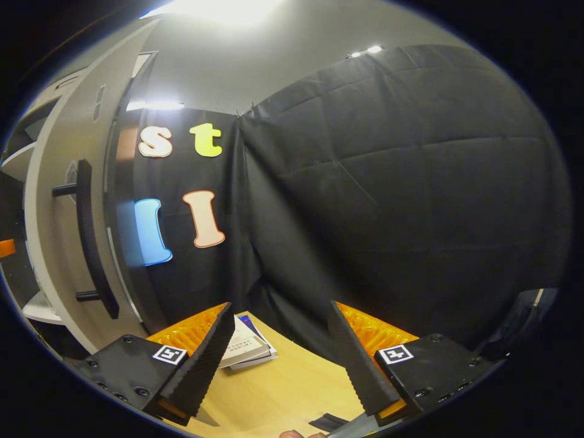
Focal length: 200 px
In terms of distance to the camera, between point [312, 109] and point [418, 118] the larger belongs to point [312, 109].
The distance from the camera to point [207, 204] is 873 mm.
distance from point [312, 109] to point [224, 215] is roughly 717 mm
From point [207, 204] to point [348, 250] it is 686 mm.
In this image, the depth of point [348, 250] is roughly 667 mm.
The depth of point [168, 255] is 652 mm.
